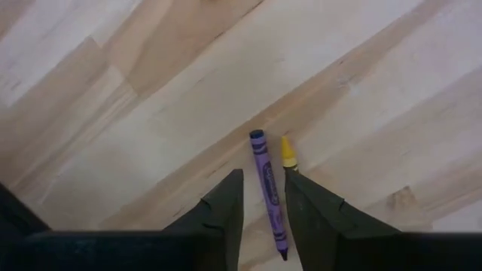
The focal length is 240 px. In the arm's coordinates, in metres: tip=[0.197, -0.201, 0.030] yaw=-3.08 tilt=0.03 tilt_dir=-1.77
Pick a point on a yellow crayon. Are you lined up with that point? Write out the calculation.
Yellow crayon: pixel (288, 153)
Spot straight below the gripper: (261, 156)
Error right in the image ≈ 0.016 m
Error up in the image ≈ 0.000 m
Image right, in the arm's axes = (cos(yaw), sin(yaw)) = (cos(-3.08), sin(-3.08)) = (-0.998, -0.062)
Image up, in the arm's axes = (-sin(yaw), cos(yaw)) = (0.062, -0.998)
Move = error right × image right + error up × image up = 0.016 × (-0.998, -0.062) + 0.000 × (0.062, -0.998) = (-0.016, -0.001) m
Target = tip + move = (0.197, -0.201) + (-0.016, -0.001) = (0.181, -0.202) m
Length of the move = √((-0.016)² + (-0.001)²) = 0.016 m
Lined up (within 0.02 m)? 0.016 < 0.02, so yes
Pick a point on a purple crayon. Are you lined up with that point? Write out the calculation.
Purple crayon: pixel (268, 191)
Spot straight below the gripper: (261, 156)
Error right in the image ≈ 0.004 m
Error up in the image ≈ -0.021 m
Image right, in the arm's axes = (cos(yaw), sin(yaw)) = (cos(-3.08), sin(-3.08)) = (-0.998, -0.062)
Image up, in the arm's axes = (-sin(yaw), cos(yaw)) = (0.062, -0.998)
Move = error right × image right + error up × image up = 0.004 × (-0.998, -0.062) + (-0.021) × (0.062, -0.998) = (-0.005, 0.021) m
Target = tip + move = (0.197, -0.201) + (-0.005, 0.021) = (0.192, -0.180) m
Length of the move = √((-0.005)² + 0.021²) = 0.022 m
Lined up (within 0.02 m)? 0.022 ≥ 0.02, so no
